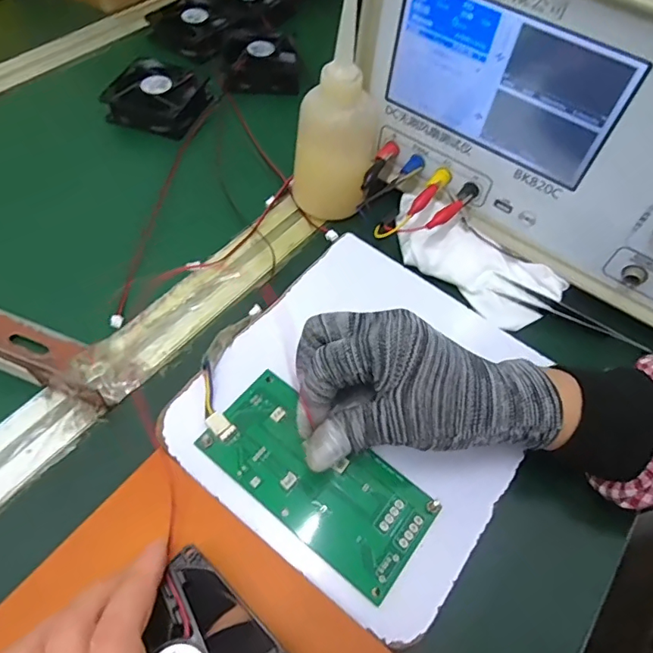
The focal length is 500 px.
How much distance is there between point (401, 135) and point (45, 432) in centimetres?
33.7

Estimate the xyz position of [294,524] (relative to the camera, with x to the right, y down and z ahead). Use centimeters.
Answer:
(-1.8, 11.1, 27.9)

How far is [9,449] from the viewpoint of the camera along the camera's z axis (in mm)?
305

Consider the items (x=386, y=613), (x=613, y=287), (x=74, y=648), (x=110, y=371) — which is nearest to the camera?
(x=74, y=648)

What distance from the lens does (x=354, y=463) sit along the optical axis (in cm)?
29.7

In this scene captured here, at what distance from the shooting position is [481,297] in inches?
15.05

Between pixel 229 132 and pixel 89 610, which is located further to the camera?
pixel 229 132

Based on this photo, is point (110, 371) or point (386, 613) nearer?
point (386, 613)

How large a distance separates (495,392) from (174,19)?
526 mm

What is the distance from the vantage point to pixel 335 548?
27.4cm

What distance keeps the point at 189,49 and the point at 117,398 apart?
1.367 ft

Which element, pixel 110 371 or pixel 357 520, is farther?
pixel 110 371

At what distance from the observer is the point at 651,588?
0.681 meters

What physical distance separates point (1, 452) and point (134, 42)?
1.580 feet

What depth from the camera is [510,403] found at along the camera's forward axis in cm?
26.5

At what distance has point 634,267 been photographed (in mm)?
356

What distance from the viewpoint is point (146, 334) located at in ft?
1.161

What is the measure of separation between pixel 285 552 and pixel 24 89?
523mm

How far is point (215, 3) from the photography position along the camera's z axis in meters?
0.579

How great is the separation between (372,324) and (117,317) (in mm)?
191

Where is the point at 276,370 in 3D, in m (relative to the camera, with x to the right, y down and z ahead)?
(-0.033, 0.029, 0.328)

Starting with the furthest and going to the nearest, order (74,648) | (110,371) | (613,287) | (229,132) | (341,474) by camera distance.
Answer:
(229,132) → (613,287) → (110,371) → (341,474) → (74,648)

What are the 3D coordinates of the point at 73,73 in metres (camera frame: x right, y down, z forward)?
(-0.271, -0.271, 0.535)
